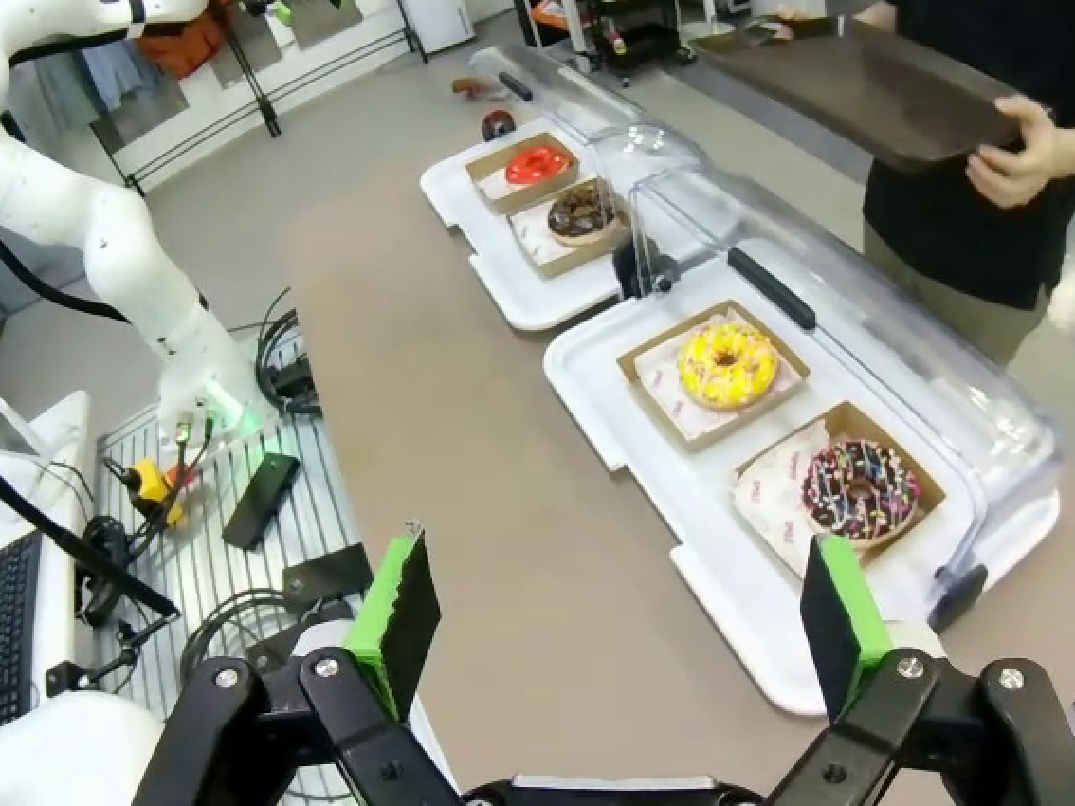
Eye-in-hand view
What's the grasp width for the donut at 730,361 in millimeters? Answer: 90 mm
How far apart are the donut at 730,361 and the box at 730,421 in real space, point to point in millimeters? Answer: 71 mm
